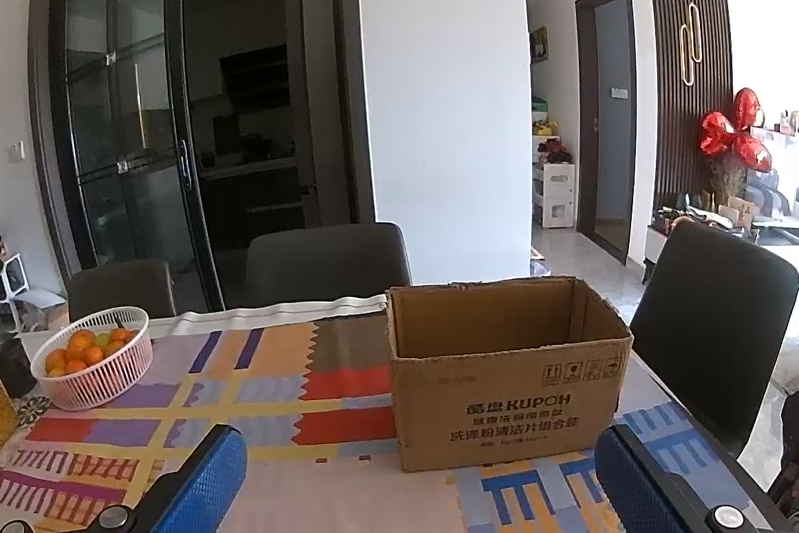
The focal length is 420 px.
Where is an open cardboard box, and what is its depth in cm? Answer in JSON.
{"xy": [505, 391], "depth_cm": 38.0}
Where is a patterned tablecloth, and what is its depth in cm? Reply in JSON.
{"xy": [316, 529], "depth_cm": 36.6}
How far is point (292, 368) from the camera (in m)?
0.63
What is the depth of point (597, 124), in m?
3.23
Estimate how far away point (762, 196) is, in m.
2.34
